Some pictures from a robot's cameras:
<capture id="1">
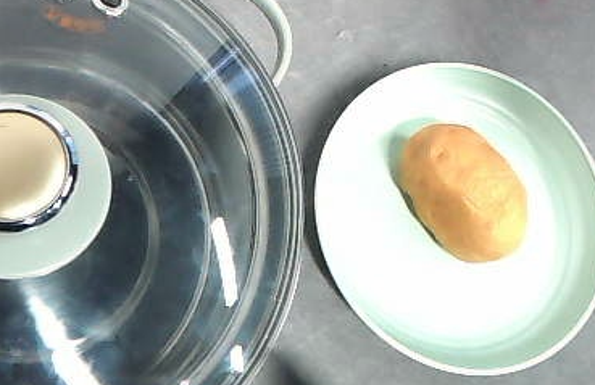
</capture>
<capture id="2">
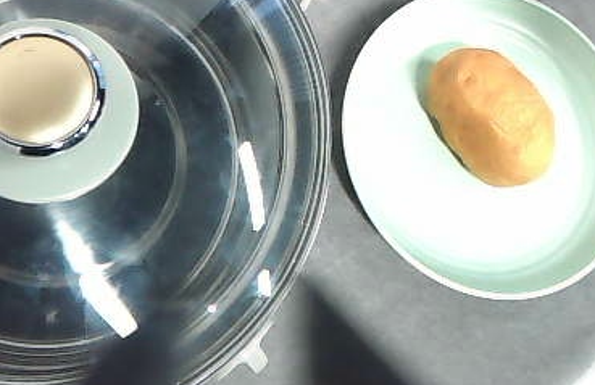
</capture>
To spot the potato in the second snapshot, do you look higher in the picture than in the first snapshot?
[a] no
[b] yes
[b] yes
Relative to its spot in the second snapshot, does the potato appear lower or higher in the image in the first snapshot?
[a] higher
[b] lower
[b] lower
